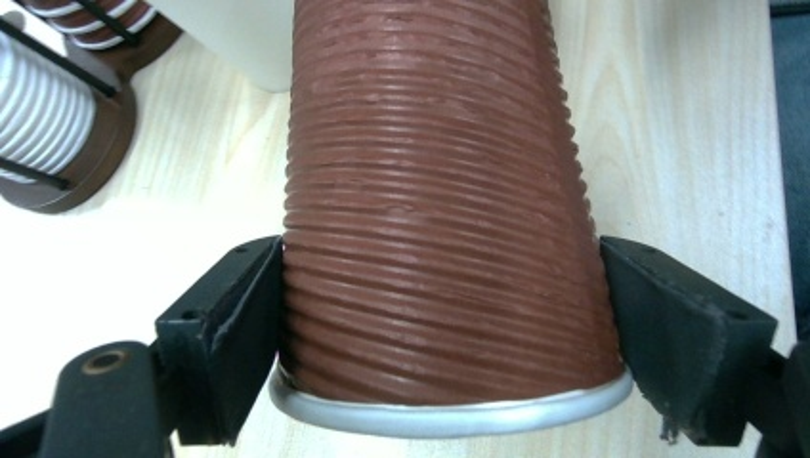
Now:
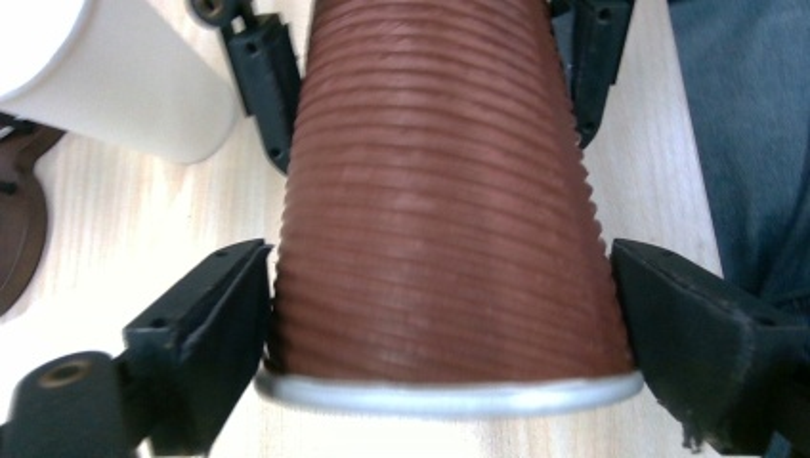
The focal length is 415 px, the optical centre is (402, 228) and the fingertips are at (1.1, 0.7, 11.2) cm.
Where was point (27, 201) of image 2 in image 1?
[121, 106]
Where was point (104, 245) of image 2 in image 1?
[183, 155]
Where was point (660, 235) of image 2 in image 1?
[729, 213]
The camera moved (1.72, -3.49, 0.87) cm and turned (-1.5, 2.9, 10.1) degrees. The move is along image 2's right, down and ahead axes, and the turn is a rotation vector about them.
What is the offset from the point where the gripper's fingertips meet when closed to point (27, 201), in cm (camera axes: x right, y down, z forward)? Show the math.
In image 1: (121, 106)
Lens distortion: small
Without the rotation = (121, 106) rotated by (1.5, -2.9, -10.1) degrees = (68, 145)
Parallax in y = 145 - 201 = -56 px
Pixels from centre = 145 - 228 = -83 px
Depth = (focal length · move down - pixels from centre · move ahead) / parallax = (415 · (-3.49) - (-83) · 0.87) / (-56) = (-1448.35 - (-72.21)) / (-56) = -1376.14 / (-56) = 24.6 cm
Right of the camera ≈ -22.5 cm
Down from the camera ≈ -1.6 cm
From the fingertips = (right, down, depth) - fingertips = (-22.5, -1.6, 24.6) - (1.1, 0.7, 11.2) = (-23.6, -2.3, 13.4) cm
Between the fingers? no
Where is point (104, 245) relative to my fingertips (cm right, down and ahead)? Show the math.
In image 1: (183, 155)
Lens distortion: small
Without the rotation = (183, 155) rotated by (1.5, -2.9, -10.1) degrees = (144, 184)
Parallax in y = 184 - 245 = -61 px
Pixels from centre = 184 - 228 = -44 px
Depth = (focal length · move down - pixels from centre · move ahead) / parallax = (415 · (-3.49) - (-44) · 0.87) / (-61) = (-1448.35 - (-38.28)) / (-61) = -1410.07 / (-61) = 23.1 cm
Right of the camera ≈ -16.8 cm
Down from the camera ≈ 1.0 cm
From the fingertips = (right, down, depth) - fingertips = (-16.8, 1.0, 23.1) - (1.1, 0.7, 11.2) = (-17.9, 0.3, 11.9) cm
Between the fingers? no
